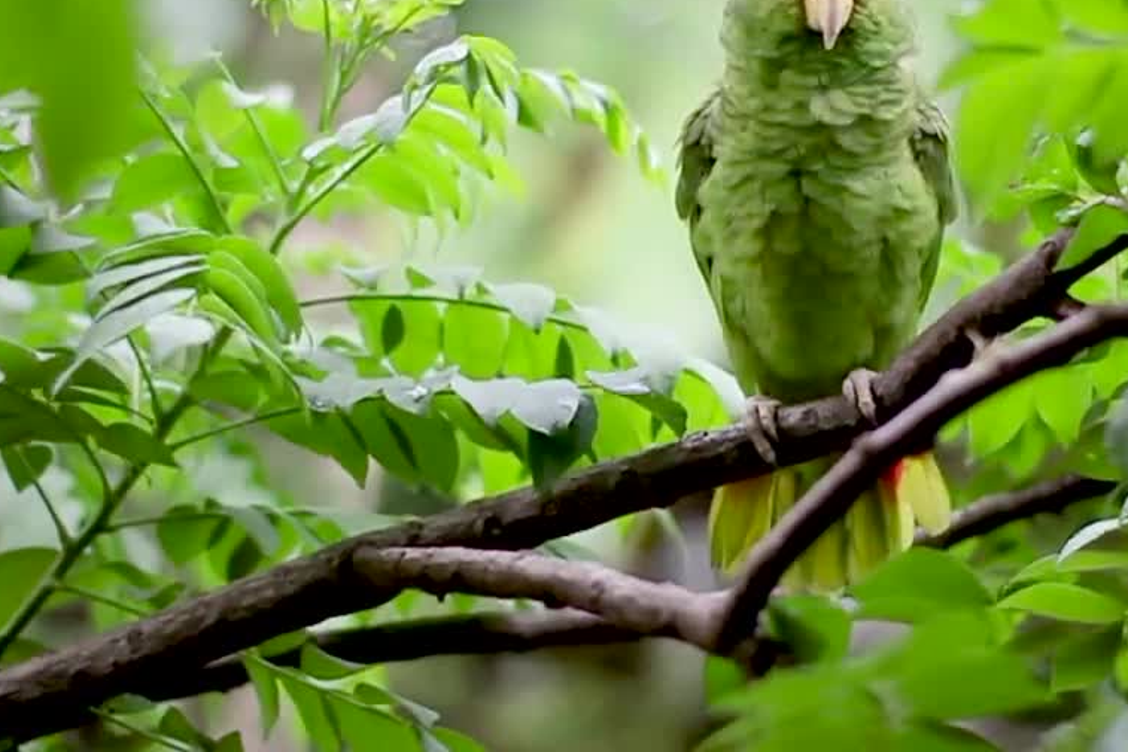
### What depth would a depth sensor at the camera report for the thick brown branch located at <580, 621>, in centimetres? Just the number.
95.2

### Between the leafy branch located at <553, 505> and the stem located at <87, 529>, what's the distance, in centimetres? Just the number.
18.7

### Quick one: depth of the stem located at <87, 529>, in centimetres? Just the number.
95.0

